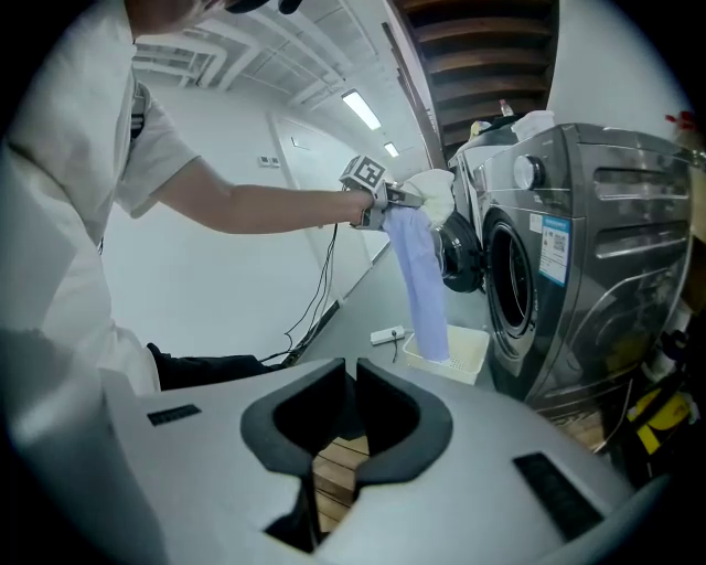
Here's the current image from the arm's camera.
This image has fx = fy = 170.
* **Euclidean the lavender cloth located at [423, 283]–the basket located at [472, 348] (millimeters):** 649
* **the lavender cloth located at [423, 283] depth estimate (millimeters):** 384
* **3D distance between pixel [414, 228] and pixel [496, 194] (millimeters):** 293
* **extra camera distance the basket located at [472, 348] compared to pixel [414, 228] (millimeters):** 344
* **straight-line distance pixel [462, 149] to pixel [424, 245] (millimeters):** 989
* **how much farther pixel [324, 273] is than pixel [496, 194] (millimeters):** 1264
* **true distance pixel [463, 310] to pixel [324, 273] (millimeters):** 1247
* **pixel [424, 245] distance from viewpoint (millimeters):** 370
